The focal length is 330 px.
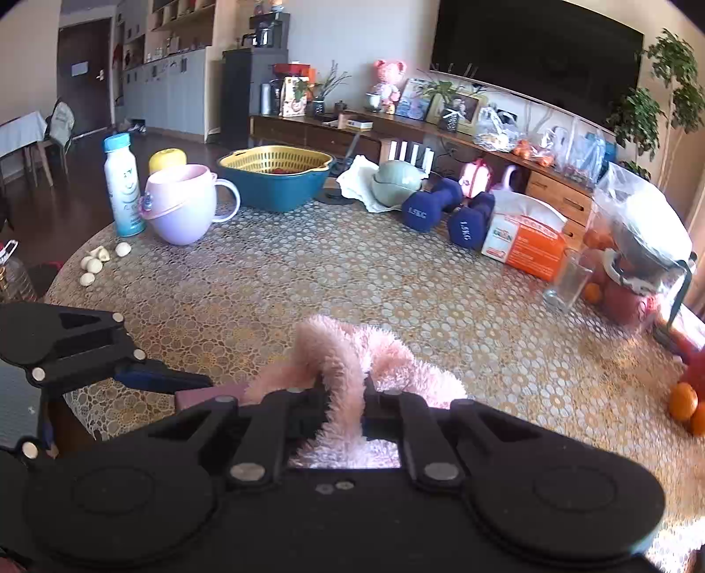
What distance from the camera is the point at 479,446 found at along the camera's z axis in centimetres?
6.5

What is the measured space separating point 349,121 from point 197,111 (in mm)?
1714

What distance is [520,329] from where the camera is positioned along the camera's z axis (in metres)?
0.350

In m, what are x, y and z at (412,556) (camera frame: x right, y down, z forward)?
(0.009, 0.037, 0.036)

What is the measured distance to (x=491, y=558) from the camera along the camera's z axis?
0.033 metres

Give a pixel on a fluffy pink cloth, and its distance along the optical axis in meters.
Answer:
[352,357], 0.115 meters

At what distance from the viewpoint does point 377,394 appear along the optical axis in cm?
10.6

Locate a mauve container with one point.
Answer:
(206, 392)

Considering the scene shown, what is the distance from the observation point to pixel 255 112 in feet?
7.080

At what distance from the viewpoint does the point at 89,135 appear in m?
3.164

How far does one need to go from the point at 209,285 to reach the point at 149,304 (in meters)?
0.074

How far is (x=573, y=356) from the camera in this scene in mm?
322

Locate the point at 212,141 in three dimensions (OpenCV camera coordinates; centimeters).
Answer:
(-124.7, -147.3, 260.1)

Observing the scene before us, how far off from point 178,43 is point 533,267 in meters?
3.995

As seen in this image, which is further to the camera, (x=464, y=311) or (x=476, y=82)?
(x=476, y=82)

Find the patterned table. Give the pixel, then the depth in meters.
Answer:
(308,282), 0.373 meters

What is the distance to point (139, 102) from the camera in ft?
9.858

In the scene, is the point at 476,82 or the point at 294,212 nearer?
the point at 294,212

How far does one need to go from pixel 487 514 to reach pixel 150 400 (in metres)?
0.267

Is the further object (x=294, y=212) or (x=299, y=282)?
(x=294, y=212)
